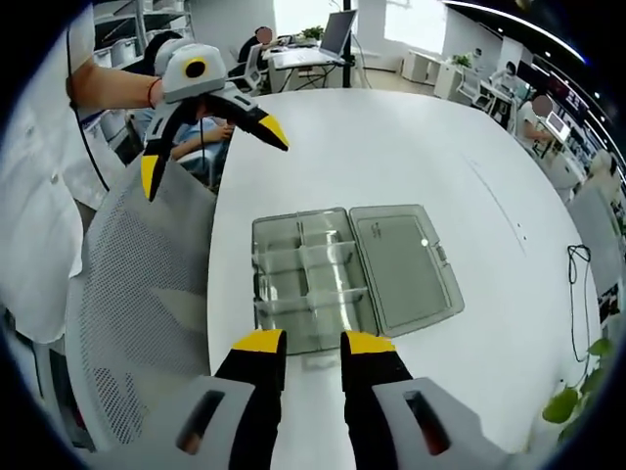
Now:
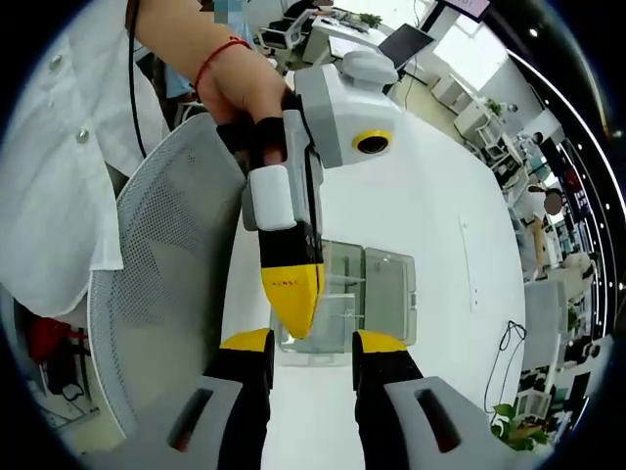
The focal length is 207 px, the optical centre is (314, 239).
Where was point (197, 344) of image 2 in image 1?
[182, 365]
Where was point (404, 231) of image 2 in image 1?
[403, 186]
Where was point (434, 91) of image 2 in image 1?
[404, 74]
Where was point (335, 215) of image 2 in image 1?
[314, 196]
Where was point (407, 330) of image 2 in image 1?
[448, 293]
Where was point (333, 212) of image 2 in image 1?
[310, 194]
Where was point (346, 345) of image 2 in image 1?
hidden
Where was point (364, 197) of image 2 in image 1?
[343, 169]
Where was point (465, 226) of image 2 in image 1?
[475, 164]
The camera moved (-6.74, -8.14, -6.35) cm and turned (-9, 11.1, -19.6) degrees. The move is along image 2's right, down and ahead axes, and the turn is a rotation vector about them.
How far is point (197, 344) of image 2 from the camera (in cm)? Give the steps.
In image 1: (182, 365)
Lens distortion: too large to triangulate
Estimated depth: about 21.6 cm
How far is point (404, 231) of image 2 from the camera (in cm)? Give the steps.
In image 1: (403, 186)
Lens distortion: too large to triangulate
Estimated depth: about 40.9 cm
